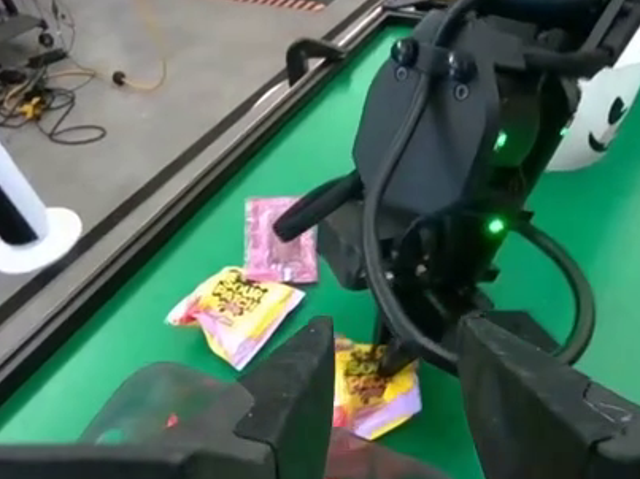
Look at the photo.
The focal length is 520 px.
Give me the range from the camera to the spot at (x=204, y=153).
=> The spot at (x=204, y=153) sits about 208.6 cm away.
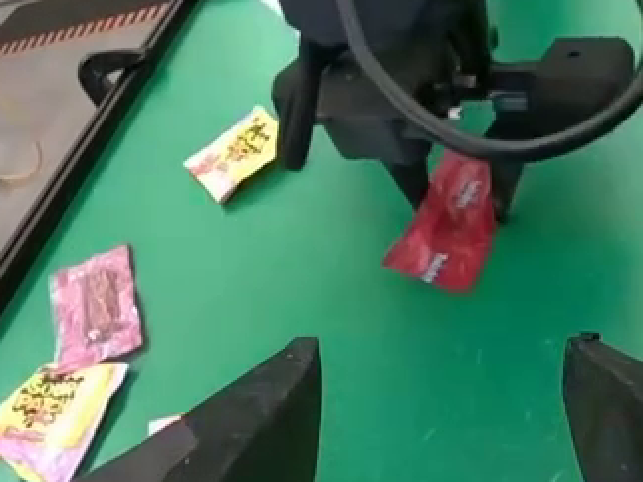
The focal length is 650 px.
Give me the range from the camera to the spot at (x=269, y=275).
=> The spot at (x=269, y=275) sits about 41.9 cm away.
